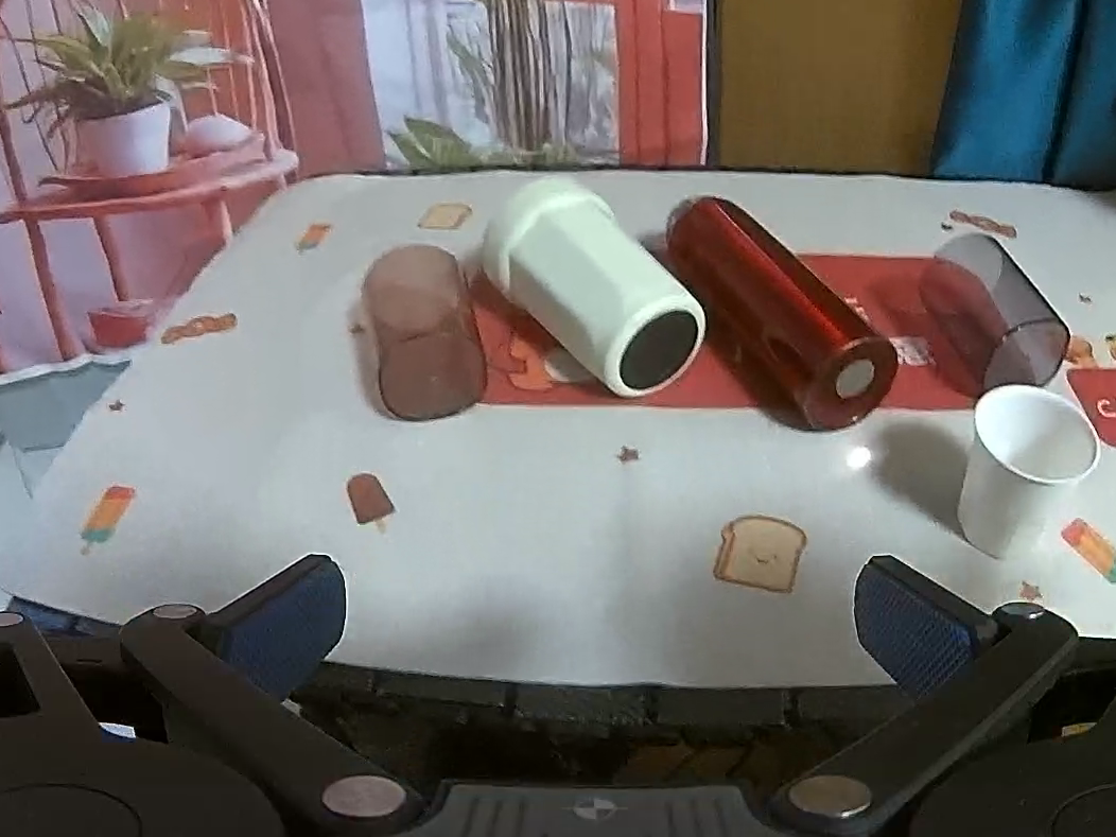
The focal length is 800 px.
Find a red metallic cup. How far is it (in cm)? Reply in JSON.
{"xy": [784, 329], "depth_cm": 44.0}
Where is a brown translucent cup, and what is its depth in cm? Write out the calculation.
Position in the image: (431, 362)
Edges: (374, 339), (476, 323)
Size in the image = √((476 − 374)² + (339 − 323)²) = 103 px
Actual size ≈ 5.8 cm
Distance = focal length × actual size ÷ size in the image = 800 × 5.8 ÷ 103 = 45.0 cm
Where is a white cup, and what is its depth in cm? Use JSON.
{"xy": [1038, 449], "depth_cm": 36.1}
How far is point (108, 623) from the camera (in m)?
0.343
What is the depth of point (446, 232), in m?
0.643
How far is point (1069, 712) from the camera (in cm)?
8.2
